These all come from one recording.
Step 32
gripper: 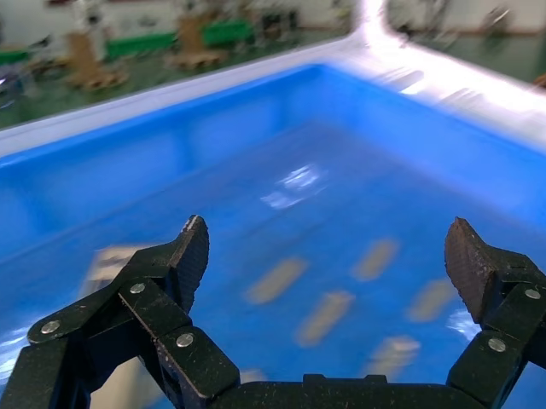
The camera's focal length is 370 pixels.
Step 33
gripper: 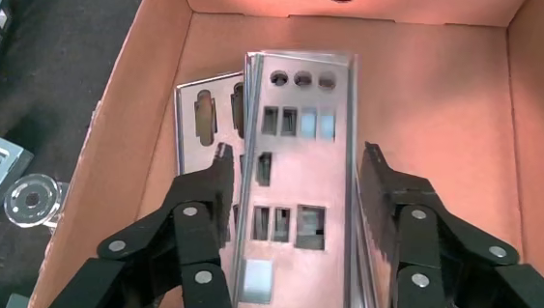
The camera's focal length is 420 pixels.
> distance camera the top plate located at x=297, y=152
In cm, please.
18.0 cm.
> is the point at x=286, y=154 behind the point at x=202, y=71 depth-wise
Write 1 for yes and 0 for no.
0
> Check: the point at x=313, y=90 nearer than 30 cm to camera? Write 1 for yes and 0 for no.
1
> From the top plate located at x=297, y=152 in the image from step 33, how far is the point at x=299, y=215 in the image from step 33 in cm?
2.8 cm.
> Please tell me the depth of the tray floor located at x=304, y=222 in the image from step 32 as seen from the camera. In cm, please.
32.2 cm.
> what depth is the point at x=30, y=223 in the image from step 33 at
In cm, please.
19.6 cm.
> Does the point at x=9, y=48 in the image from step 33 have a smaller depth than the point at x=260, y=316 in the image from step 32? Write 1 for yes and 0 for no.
0
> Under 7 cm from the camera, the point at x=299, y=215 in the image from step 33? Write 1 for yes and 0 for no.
0
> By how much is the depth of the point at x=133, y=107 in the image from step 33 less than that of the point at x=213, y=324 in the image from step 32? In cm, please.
5.4 cm.
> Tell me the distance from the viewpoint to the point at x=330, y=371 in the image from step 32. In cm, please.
21.4 cm.
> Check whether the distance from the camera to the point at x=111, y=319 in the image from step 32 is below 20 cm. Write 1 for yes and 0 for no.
1
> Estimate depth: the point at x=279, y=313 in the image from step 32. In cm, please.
24.9 cm.
